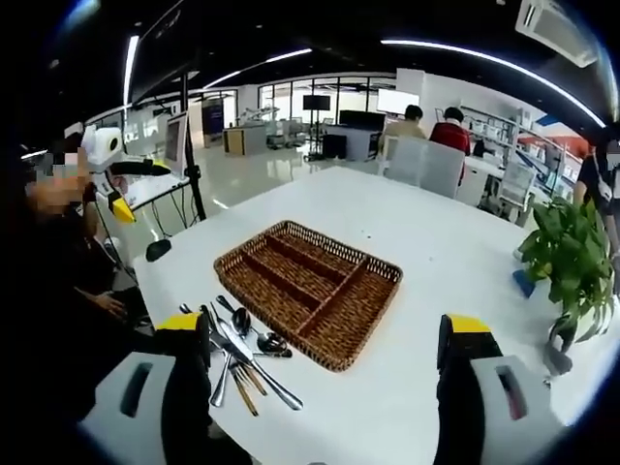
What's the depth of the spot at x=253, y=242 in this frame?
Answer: About 19.6 inches from the camera.
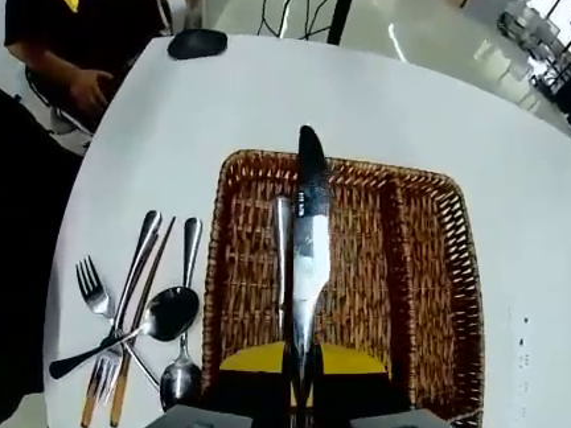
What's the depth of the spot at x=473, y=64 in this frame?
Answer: About 83.7 inches from the camera.
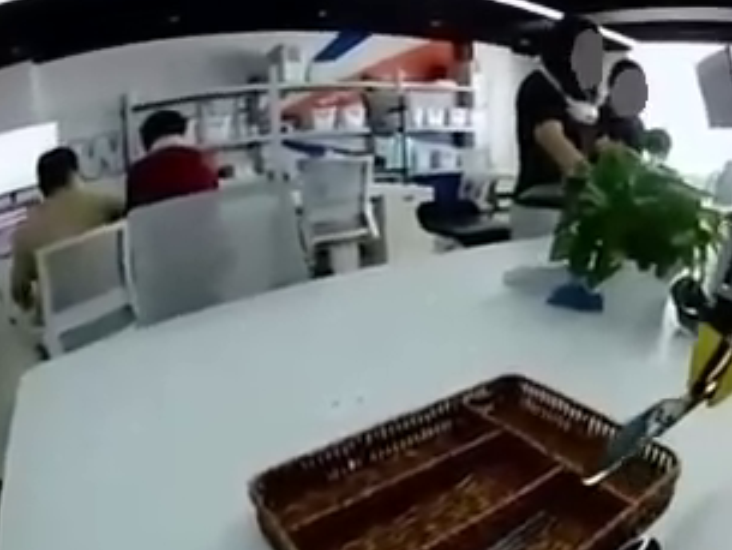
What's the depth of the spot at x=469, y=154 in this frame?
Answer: About 223.8 inches from the camera.
